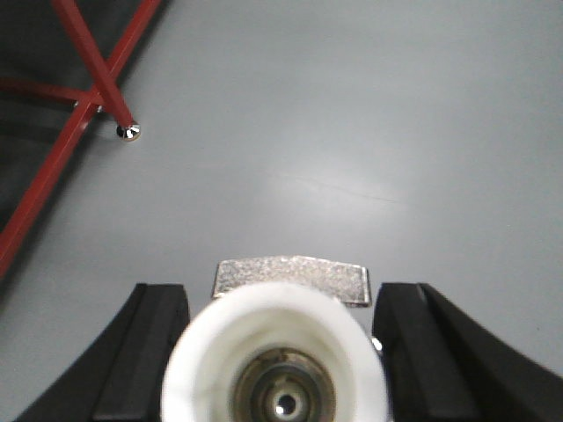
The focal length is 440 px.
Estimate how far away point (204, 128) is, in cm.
146.5
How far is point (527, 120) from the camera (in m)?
1.471
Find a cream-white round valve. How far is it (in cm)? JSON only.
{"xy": [276, 352], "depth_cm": 18.1}
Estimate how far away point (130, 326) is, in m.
0.129
